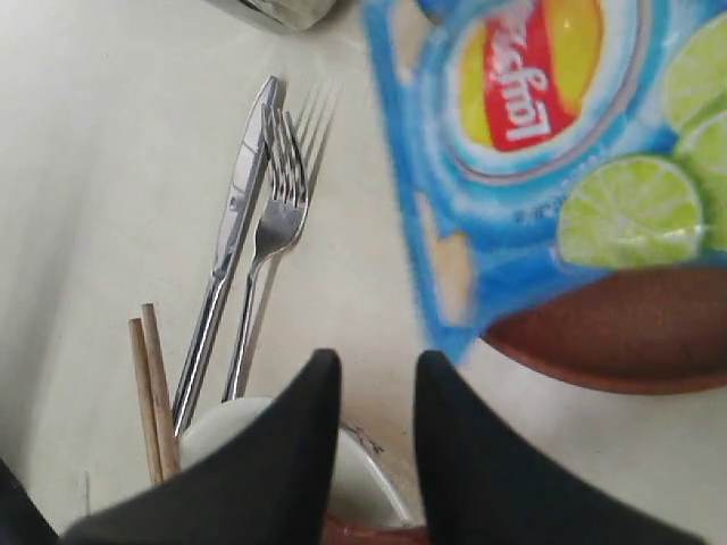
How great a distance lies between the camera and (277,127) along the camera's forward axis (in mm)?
265

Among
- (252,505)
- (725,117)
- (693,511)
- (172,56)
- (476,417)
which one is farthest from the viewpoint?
(172,56)

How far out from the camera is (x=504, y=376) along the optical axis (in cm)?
20.3

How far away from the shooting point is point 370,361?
0.235 metres

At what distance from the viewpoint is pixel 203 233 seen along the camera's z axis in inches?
11.52

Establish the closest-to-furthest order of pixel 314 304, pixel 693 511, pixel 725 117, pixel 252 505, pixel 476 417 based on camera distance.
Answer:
pixel 252 505 < pixel 476 417 < pixel 725 117 < pixel 693 511 < pixel 314 304

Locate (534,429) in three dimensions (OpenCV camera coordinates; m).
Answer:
(0.060, 0.063, 0.197)

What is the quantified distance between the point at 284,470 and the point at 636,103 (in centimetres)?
11.7

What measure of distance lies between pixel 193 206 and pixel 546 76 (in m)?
0.204

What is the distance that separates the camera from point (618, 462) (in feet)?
0.602

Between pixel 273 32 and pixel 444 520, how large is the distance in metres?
0.215

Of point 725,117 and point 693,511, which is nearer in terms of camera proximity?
point 725,117

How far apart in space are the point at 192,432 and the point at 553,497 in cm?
16.9

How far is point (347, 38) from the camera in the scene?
0.245m

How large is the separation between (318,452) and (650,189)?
97mm

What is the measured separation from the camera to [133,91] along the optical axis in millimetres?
327

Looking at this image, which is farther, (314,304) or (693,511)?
(314,304)

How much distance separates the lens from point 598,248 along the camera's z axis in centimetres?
14.1

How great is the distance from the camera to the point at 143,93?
0.322m

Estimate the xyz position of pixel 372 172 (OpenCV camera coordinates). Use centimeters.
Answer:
(0.4, -3.3, 23.7)

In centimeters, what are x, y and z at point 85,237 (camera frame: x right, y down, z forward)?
(-17.2, -0.8, 35.1)

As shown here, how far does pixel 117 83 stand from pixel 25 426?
0.242 meters

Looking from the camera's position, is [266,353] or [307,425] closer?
[307,425]
